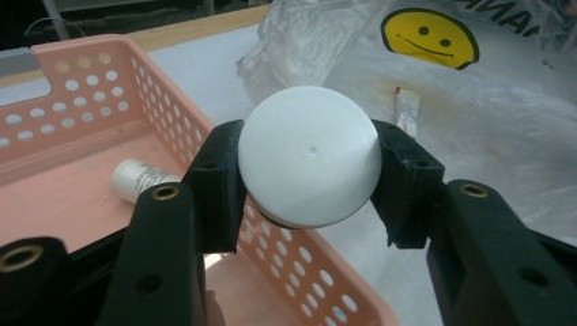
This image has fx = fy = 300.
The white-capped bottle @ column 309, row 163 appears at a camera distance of 2.9 inches.
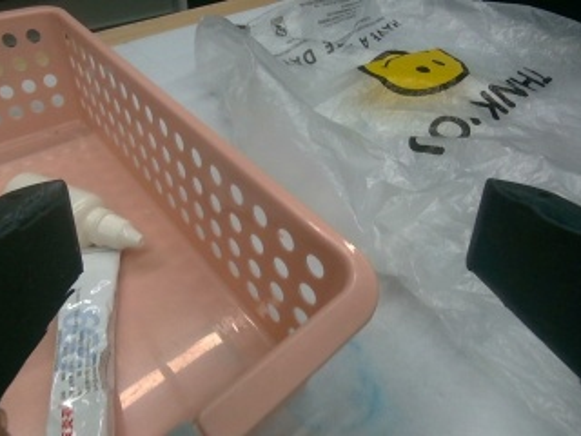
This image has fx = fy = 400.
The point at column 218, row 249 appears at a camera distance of 7.6 inches.
